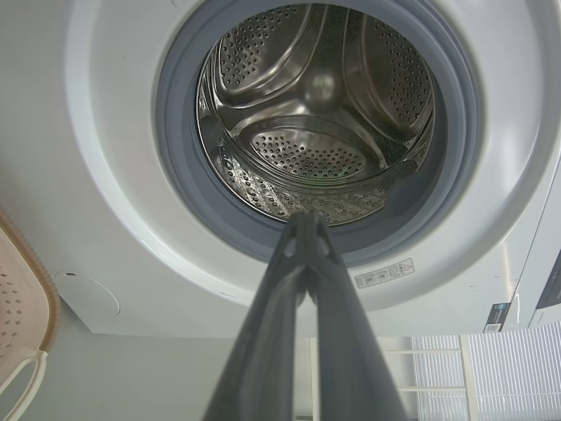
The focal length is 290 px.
Please verify whether the lens is less than 200 millimetres from the washing machine near column 114, row 204. No
Please verify whether the lens is less than 300 millimetres from the point at column 210, row 172. No
Please verify whether the lens is less than 170 millimetres from the point at column 92, row 179. No
Please verify whether the lens is less than 100 millimetres from the point at column 532, row 23. No
Please verify whether the lens is less than 1000 millimetres from the point at column 135, row 271. Yes
Please verify whether the lens is less than 1000 millimetres from the point at column 324, row 52. Yes
